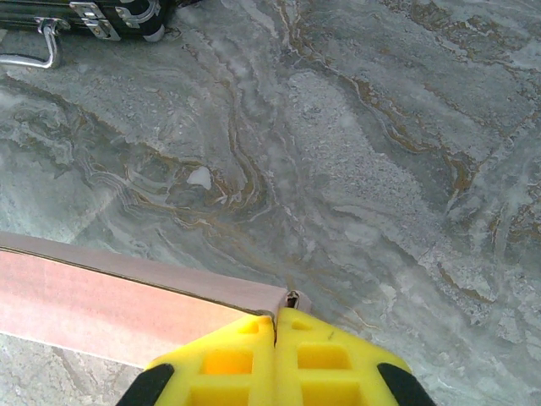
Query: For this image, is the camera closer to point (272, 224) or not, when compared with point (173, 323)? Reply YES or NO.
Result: NO
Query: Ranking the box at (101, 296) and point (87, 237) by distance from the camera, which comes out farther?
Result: point (87, 237)
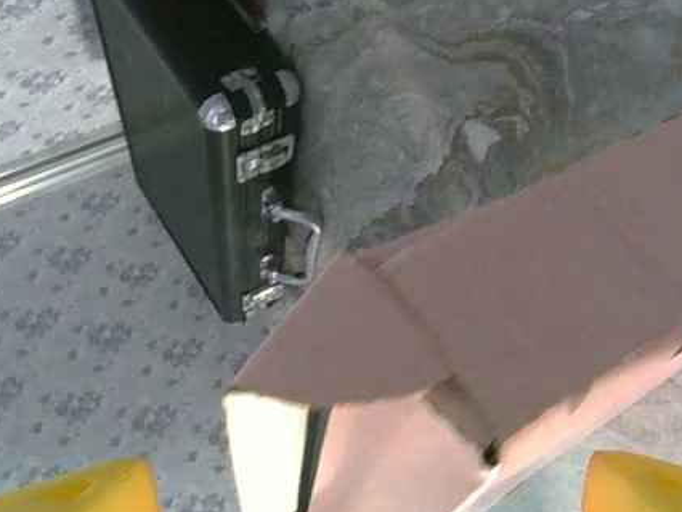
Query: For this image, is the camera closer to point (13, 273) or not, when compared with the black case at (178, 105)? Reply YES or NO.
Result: NO
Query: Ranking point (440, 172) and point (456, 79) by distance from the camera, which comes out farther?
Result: point (440, 172)
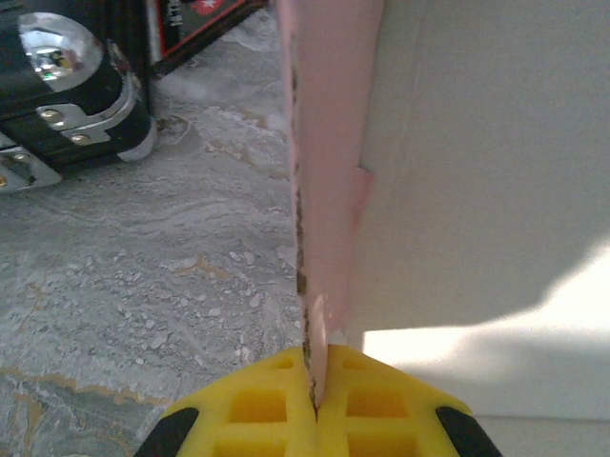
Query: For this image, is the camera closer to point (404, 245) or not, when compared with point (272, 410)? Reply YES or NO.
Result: NO
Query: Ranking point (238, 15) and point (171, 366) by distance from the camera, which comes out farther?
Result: point (238, 15)
